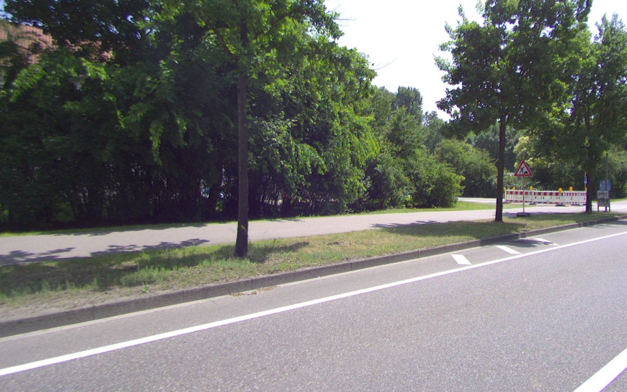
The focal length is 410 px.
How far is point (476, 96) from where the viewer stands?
44.8 feet

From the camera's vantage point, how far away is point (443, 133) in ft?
40.5

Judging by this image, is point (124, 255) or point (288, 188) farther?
point (288, 188)

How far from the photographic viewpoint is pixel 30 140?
12.3 meters

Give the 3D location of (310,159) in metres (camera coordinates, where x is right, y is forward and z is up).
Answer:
(-0.11, 14.08, 1.22)

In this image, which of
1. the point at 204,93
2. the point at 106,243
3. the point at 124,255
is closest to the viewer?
the point at 124,255

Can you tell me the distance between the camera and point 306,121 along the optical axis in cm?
1746

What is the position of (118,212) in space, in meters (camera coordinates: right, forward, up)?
(-6.59, 14.06, -0.52)

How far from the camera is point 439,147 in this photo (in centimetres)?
4993

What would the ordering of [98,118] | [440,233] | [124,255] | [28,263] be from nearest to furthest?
1. [28,263]
2. [124,255]
3. [440,233]
4. [98,118]

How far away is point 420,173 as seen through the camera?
24542mm

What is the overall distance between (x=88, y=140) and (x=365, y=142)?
38.9 feet

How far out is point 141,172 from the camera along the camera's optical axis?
596 inches

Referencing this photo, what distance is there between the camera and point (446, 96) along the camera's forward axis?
44.3 feet

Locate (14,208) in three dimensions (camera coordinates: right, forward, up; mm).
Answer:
(-8605, 12114, -342)

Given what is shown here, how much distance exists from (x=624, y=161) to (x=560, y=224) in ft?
158

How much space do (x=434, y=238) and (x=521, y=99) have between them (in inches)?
249

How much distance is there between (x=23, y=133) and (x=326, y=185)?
1134 cm

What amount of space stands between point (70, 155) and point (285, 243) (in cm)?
656

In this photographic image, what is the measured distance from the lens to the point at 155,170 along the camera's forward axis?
1300 cm

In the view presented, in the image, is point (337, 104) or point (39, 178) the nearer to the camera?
point (39, 178)

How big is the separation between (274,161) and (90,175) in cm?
591

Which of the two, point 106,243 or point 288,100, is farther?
point 288,100
